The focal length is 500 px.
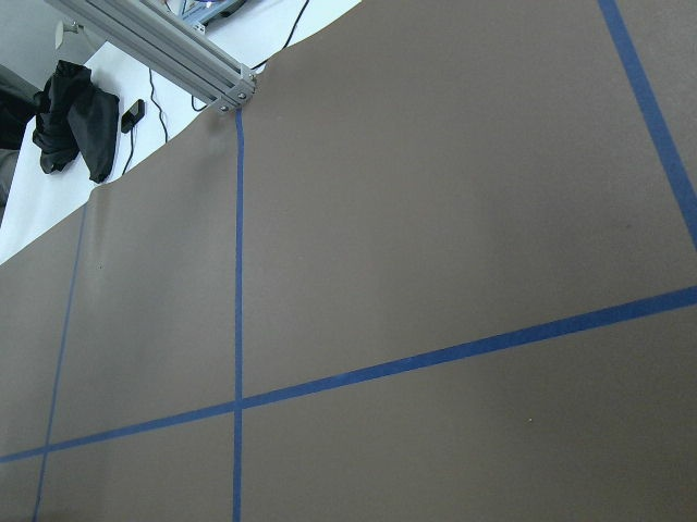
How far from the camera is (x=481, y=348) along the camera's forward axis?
0.351 metres

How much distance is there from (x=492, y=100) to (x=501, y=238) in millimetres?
120

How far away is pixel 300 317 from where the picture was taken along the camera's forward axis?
467 mm

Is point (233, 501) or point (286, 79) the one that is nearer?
point (233, 501)

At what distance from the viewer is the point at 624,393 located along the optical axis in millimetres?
290

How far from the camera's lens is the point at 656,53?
33.4cm

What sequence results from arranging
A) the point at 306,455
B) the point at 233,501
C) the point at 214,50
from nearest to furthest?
the point at 306,455 → the point at 233,501 → the point at 214,50

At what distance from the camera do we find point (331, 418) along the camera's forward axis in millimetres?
412

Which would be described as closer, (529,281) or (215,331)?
(529,281)

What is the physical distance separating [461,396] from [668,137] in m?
0.214

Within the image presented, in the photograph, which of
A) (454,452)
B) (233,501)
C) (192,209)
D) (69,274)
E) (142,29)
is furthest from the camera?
(69,274)

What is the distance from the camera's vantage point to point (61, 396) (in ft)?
2.324

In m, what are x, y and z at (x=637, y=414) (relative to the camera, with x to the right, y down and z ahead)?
(0.163, 0.088, 0.283)

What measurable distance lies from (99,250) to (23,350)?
245 millimetres

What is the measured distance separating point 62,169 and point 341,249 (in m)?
1.011

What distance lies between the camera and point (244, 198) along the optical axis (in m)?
0.574

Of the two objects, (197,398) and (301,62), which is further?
(301,62)

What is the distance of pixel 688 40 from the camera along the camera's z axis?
1.061 feet

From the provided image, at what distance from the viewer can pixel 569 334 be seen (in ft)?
1.043

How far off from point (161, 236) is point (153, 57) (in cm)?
22.6

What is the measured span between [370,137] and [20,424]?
2.306 ft

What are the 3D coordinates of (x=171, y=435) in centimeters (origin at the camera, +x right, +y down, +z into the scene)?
(-18.8, 18.8, 53.4)

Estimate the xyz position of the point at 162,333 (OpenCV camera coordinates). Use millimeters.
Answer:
(-222, 88, 599)
